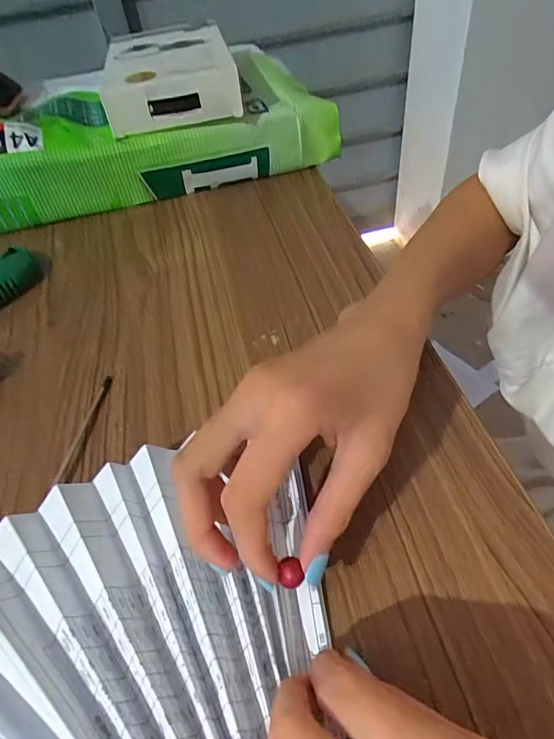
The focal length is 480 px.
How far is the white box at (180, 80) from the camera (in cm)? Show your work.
Endpoints: (99, 92), (237, 68)
Real size: about 12.6 cm
Size in pixels = sqrt((237 - 99)^2 + (92 - 68)^2) = 140 px
Depth = focal length * real size / size in pixels = 480 * 12.6 / 140 = 43.2 cm
